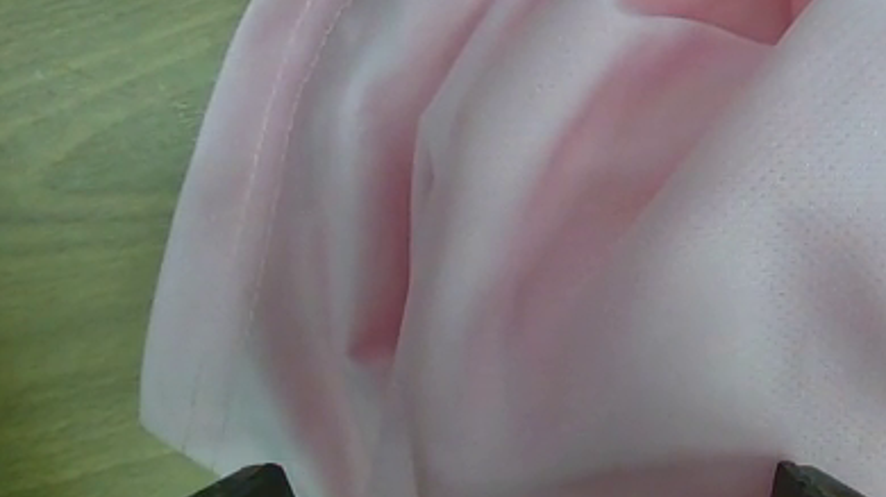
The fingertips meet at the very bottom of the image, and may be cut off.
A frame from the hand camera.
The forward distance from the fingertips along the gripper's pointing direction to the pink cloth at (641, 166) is three centimetres.
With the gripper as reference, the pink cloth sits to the right.
